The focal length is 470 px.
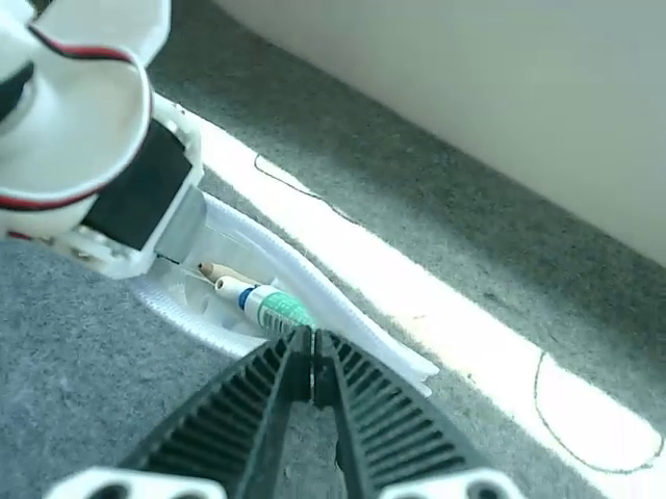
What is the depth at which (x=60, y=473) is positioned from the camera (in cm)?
28.4

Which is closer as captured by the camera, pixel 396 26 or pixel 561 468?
pixel 561 468

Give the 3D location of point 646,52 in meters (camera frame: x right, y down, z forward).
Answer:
(0.212, -0.139, 0.328)

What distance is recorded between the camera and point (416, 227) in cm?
42.3

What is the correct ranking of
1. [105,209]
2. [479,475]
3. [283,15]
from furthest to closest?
1. [283,15]
2. [105,209]
3. [479,475]

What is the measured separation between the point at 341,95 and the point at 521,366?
341 mm

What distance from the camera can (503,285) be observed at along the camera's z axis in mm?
395

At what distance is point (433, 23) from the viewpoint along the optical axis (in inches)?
16.72

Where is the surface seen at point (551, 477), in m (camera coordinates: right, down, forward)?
(0.135, 0.149, 0.308)

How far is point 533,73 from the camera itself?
1.290ft

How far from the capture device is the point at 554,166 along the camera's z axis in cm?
43.5

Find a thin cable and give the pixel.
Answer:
(285, 183)

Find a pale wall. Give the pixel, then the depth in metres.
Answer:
(500, 104), 0.430 metres

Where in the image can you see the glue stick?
(265, 307)

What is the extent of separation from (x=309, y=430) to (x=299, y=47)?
17.30 inches

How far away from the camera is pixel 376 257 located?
40.0 centimetres

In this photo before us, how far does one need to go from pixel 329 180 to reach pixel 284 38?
0.229 m

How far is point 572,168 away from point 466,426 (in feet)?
0.820

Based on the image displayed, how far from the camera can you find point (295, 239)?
403 mm

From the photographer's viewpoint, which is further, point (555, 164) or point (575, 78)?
point (555, 164)
